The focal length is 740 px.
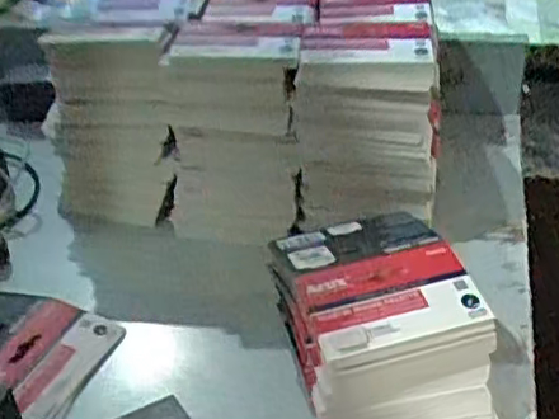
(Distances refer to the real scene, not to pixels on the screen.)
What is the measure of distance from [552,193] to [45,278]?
23.33 inches

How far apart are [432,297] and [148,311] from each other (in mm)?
240

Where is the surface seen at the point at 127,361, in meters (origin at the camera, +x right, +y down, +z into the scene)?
(-0.106, 0.106, 0.512)

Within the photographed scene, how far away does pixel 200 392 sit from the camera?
0.489 m

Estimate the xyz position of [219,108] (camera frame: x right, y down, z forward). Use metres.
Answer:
(-0.048, -0.081, 0.590)

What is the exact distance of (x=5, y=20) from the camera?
896mm

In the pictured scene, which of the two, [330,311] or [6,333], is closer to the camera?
[330,311]

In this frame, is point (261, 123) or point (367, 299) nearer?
point (367, 299)

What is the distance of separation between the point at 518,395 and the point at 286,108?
0.266m

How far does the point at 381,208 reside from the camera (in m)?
0.589

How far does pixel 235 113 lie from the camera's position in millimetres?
590

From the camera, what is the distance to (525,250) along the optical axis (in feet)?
1.975

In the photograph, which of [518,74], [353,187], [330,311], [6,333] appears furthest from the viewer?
[518,74]

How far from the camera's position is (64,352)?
51.4cm

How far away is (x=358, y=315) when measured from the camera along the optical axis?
0.426m

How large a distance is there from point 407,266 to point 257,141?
0.187 meters

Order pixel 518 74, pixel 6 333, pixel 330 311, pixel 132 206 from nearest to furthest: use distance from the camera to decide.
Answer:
pixel 330 311 < pixel 6 333 < pixel 132 206 < pixel 518 74

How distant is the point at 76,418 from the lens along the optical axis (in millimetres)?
472

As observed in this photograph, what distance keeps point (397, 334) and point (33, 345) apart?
0.858ft

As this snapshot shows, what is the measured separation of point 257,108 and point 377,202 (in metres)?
0.120

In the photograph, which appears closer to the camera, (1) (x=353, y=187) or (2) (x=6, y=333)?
(2) (x=6, y=333)

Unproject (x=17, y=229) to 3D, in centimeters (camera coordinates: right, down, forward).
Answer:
(-23.6, 1.8, 66.1)

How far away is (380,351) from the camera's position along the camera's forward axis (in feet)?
1.338
